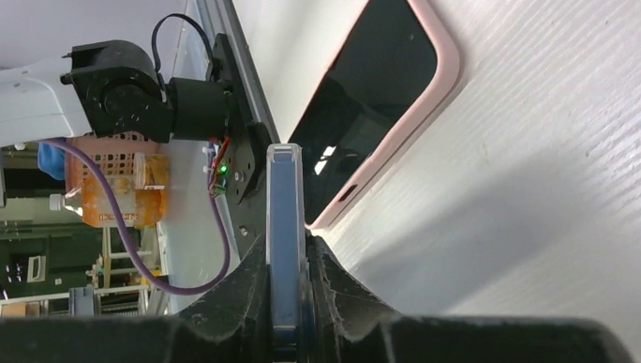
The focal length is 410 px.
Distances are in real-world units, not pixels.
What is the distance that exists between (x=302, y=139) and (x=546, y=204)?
0.168m

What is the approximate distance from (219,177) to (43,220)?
5.164 m

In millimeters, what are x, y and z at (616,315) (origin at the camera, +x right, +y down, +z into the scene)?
(91, 41, 128)

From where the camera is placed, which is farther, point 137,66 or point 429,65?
point 137,66

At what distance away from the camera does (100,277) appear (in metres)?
4.421

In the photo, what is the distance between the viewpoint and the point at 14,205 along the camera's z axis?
4.390 meters

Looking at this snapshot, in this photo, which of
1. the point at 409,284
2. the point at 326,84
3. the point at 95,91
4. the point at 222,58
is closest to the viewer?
the point at 409,284

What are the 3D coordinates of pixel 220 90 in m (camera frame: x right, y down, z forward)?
(-0.101, -0.091, 0.405)

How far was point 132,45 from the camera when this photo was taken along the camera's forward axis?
1.232 feet

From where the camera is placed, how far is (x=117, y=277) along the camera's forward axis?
4.254 metres

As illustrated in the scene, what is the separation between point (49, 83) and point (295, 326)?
0.330m

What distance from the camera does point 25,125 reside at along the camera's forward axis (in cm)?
32.8

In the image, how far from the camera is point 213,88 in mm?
401

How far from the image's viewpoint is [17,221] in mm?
4368

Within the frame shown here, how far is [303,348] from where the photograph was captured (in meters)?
0.097

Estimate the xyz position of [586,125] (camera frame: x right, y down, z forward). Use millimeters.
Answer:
(86, -18, 137)

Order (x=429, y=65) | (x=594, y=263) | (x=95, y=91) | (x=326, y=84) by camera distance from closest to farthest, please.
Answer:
(x=594, y=263) → (x=429, y=65) → (x=326, y=84) → (x=95, y=91)

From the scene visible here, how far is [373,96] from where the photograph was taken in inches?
8.45

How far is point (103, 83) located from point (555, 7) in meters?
0.324

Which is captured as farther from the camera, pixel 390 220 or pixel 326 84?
pixel 326 84

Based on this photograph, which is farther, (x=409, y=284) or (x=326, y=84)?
(x=326, y=84)

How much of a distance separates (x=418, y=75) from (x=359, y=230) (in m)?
0.096

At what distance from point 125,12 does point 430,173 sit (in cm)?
61.6
